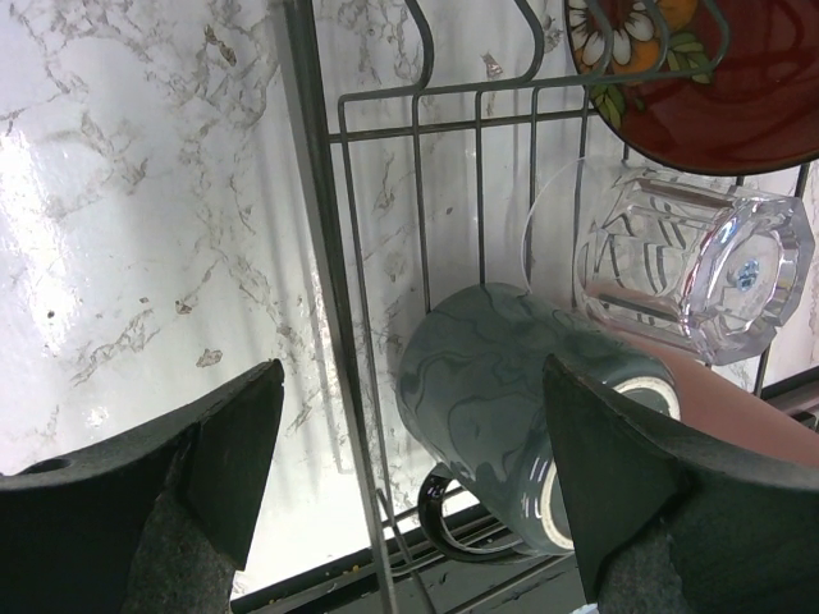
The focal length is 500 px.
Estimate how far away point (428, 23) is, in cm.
21.0
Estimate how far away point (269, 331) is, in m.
0.222
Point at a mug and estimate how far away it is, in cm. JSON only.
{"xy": [470, 371], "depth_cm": 18.3}
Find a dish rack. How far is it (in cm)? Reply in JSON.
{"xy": [300, 101], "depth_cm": 19.5}
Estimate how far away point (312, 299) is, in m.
0.226
